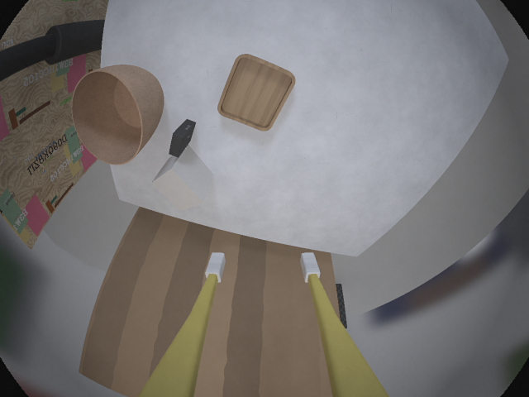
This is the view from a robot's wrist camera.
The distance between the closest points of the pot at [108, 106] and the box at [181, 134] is 3.1 cm.
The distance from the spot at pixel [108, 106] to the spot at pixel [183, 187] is 22.1 cm.
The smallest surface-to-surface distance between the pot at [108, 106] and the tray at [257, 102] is 8.8 cm.
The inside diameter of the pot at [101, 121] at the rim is 14.7 cm.
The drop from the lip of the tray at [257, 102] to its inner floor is 1.1 cm.
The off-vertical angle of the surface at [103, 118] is 14 deg.
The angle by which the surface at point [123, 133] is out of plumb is 18 deg.
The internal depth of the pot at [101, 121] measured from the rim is 9.3 cm.
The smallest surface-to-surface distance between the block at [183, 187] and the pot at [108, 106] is 5.4 cm.
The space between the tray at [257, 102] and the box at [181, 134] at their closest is 5.0 cm.
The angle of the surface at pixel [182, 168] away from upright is 0 deg.
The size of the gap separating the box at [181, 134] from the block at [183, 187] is 0.9 cm.
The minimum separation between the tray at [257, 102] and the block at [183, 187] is 9.3 cm.
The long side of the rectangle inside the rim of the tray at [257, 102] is 9.2 cm.
